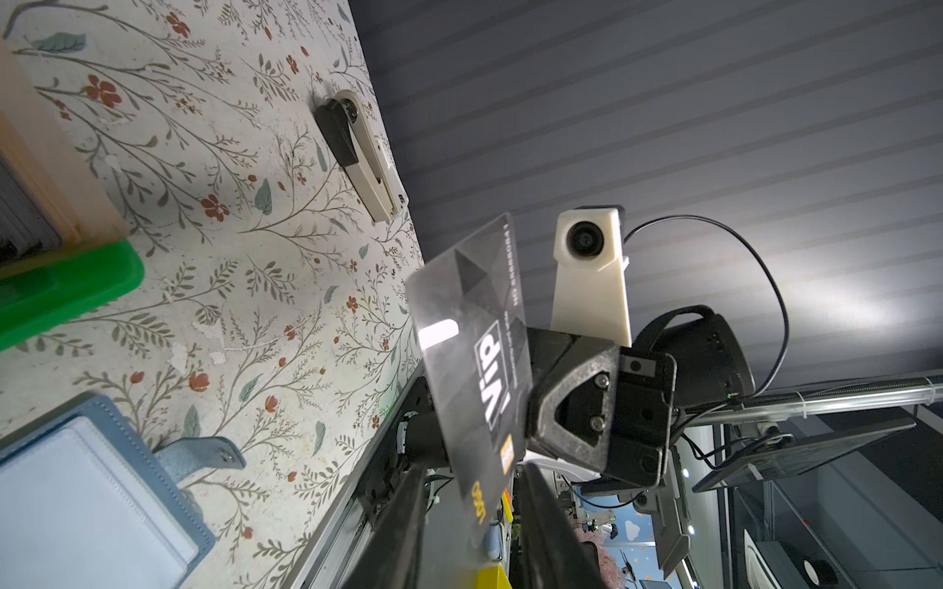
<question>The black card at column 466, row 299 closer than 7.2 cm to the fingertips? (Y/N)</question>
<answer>Y.</answer>
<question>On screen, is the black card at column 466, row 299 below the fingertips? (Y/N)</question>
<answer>N.</answer>
